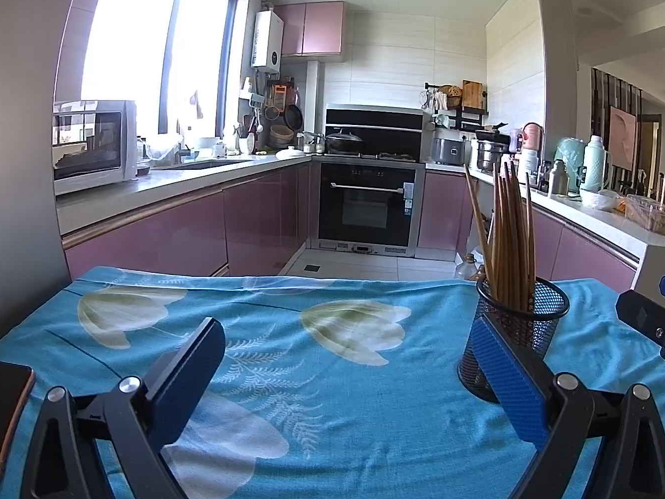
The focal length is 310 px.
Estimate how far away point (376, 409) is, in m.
0.226
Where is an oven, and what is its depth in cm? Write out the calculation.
Position in the image: (370, 201)
Edges: (311, 200), (420, 210)
Span in the image = sqrt((420 - 311)**2 + (210 - 200)**2) = 109 px
Real span ~ 88.8 cm
Depth = focal length * real span / span in the image = 310 * 88.8 / 109 = 252.6 cm
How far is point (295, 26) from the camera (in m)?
2.370
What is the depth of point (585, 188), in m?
1.192
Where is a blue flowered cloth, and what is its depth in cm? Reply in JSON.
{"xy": [334, 430], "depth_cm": 20.1}
